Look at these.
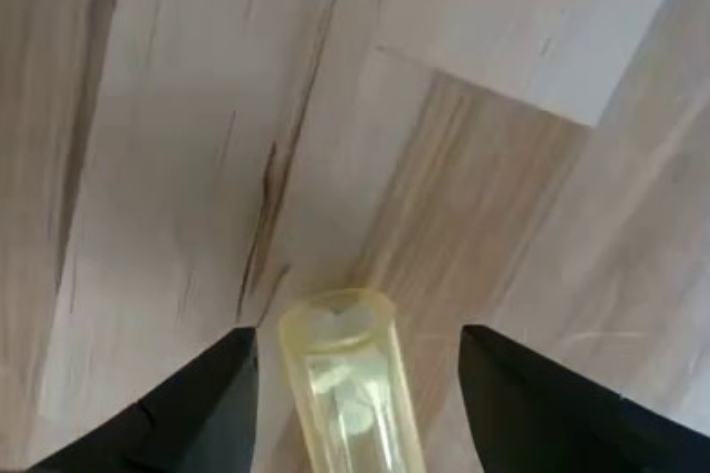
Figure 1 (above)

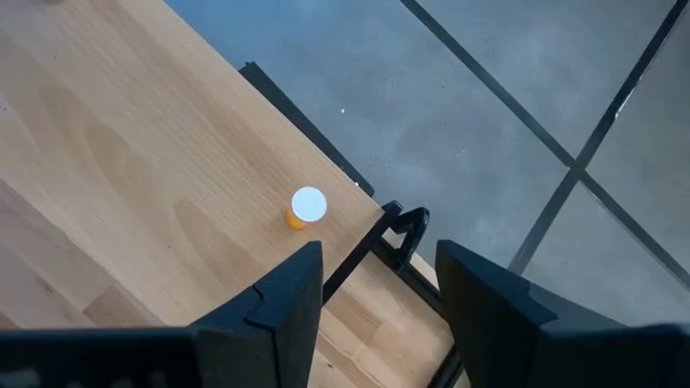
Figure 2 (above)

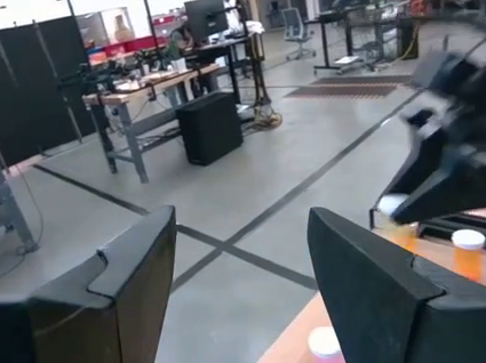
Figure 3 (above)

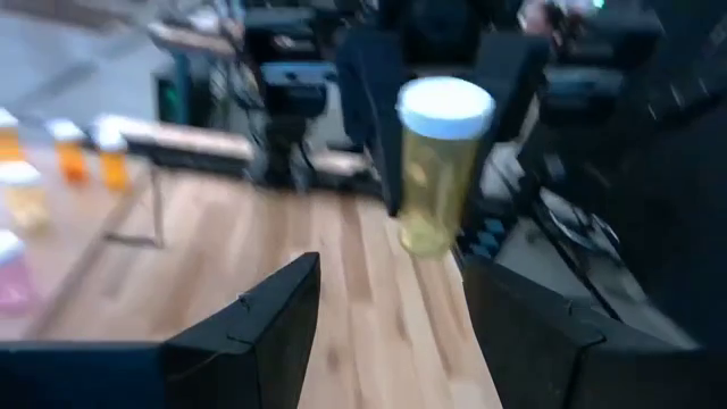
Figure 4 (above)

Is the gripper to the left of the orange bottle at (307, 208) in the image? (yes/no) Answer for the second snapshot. No
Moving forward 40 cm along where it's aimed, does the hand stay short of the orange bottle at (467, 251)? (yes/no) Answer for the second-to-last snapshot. No
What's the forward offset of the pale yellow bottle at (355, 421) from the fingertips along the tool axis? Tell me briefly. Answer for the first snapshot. 0.8 cm forward.
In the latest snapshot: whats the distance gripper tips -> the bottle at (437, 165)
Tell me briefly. Something like 3.5 cm.
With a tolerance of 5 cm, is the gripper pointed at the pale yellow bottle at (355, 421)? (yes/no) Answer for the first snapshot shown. Yes
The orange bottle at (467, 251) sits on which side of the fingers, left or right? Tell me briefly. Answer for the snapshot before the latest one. Right, that's it.
